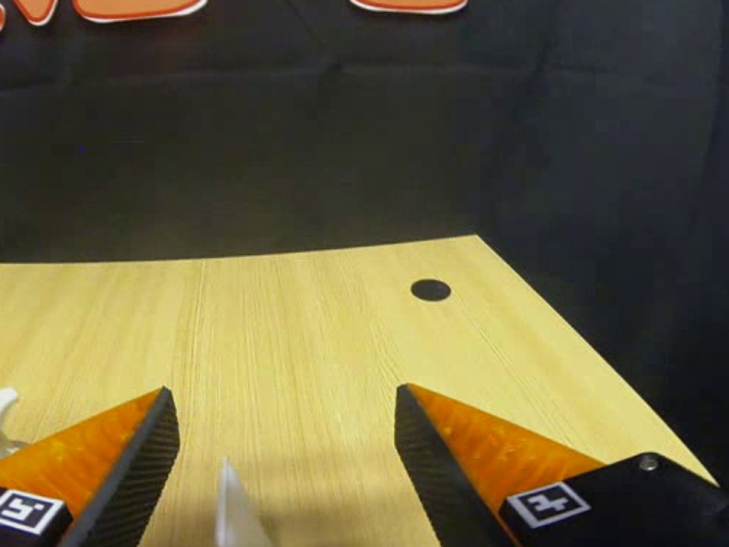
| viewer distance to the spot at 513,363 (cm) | 50.2 |
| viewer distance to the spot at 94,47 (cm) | 40.0 |
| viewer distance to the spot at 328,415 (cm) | 43.8 |
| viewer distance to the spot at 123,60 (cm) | 42.3 |
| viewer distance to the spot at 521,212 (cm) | 75.0 |
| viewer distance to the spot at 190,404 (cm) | 43.3 |
